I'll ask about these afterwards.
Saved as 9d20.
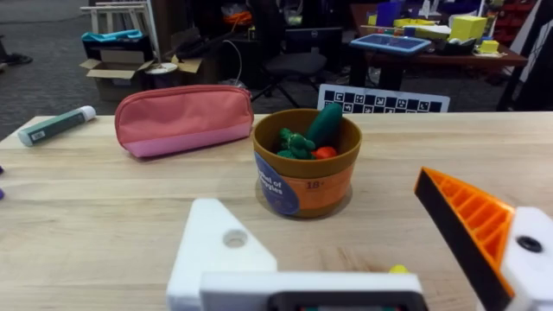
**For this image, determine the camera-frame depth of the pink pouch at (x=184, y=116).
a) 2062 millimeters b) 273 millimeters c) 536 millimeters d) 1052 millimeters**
c)

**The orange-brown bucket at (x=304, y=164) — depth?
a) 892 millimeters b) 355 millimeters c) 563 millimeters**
b)

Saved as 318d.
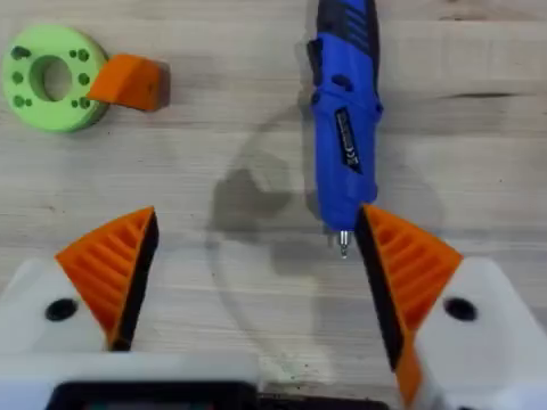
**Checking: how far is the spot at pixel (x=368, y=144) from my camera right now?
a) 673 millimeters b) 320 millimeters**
b)

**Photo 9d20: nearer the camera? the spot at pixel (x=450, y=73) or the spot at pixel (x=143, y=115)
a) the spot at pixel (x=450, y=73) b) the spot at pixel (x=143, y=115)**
b)

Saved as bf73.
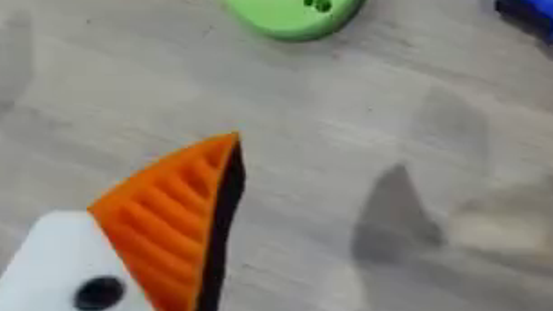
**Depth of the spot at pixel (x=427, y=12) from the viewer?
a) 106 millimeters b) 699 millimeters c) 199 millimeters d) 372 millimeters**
d)

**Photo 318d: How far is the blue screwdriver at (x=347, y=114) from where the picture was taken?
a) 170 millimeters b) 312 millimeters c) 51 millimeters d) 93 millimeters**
b)

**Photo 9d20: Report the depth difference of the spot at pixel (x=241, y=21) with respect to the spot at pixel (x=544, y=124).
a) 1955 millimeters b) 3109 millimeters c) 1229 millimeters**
b)

